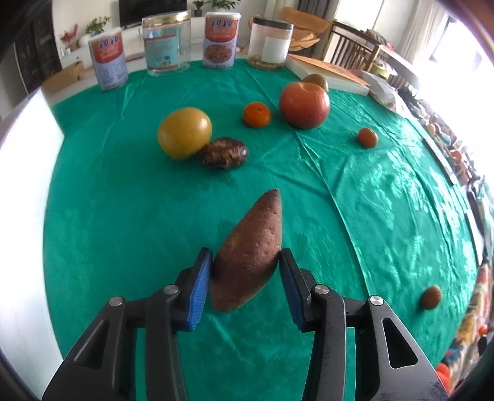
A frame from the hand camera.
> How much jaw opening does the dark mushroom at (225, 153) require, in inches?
1.6
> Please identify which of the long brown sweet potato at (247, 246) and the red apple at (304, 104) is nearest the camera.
long brown sweet potato
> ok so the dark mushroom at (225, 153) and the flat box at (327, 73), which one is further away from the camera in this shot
flat box
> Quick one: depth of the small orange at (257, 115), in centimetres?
20.7
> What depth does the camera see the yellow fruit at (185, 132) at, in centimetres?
15.1
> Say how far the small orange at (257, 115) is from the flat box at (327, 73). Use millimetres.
269
